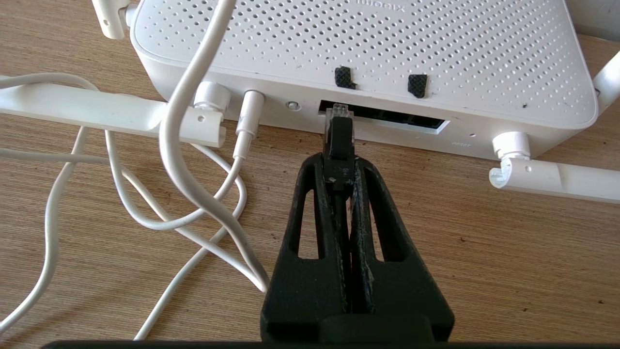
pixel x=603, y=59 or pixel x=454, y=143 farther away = pixel x=603, y=59
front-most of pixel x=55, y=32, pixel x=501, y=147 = pixel x=501, y=147
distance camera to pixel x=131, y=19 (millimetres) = 126
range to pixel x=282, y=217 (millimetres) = 137
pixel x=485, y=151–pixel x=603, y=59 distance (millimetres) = 134
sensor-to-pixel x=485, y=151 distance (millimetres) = 149
